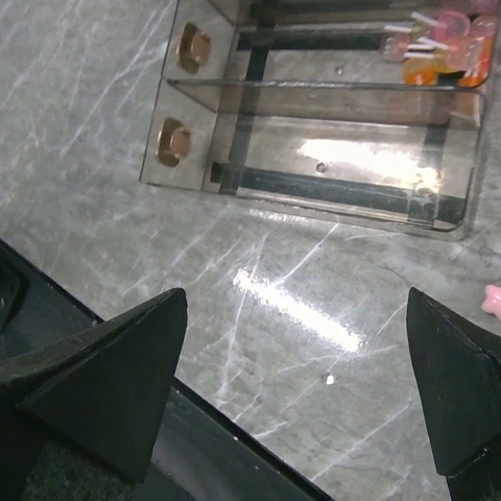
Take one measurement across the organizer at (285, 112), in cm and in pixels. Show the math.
Actual size ≈ 23.4 cm
Edges: (163, 68), (482, 122)
Apparent size = sqrt((482 - 163)^2 + (122 - 68)^2) = 324 px
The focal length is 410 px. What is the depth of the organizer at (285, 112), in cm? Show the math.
Distance = focal length * actual size / apparent size = 410 * 23.4 / 324 = 29.6 cm
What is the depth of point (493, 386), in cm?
7.7
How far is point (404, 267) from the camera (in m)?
0.284
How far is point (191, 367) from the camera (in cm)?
34.6
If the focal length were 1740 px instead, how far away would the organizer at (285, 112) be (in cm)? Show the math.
Distance = focal length * actual size / apparent size = 1740 * 23.4 / 324 = 125.7 cm
